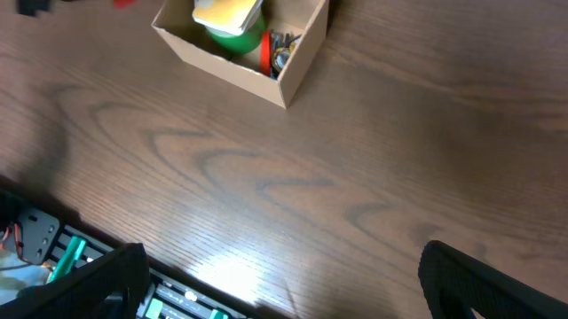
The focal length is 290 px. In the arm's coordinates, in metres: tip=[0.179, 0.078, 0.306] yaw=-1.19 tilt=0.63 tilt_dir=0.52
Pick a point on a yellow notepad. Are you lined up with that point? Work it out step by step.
Yellow notepad: pixel (224, 14)
Where the gripper would land if lowered straight down: (304, 226)
Gap right in the picture ≈ -0.094 m
Gap up in the picture ≈ 0.260 m
Picture right, in the arm's axes = (cos(yaw), sin(yaw)) = (cos(-1.19), sin(-1.19)) = (0.372, -0.928)
Picture up, in the arm's axes = (-sin(yaw), cos(yaw)) = (0.928, 0.372)
Move = gap right × picture right + gap up × picture up = -0.094 × (0.372, -0.928) + 0.260 × (0.928, 0.372) = (0.206, 0.184) m
Target = tip + move = (0.179, 0.078) + (0.206, 0.184) = (0.385, 0.262) m
Length of the move = √(0.206² + 0.184²) = 0.276 m
Lined up (within 0.02 m)? 0.276 ≥ 0.02, so no
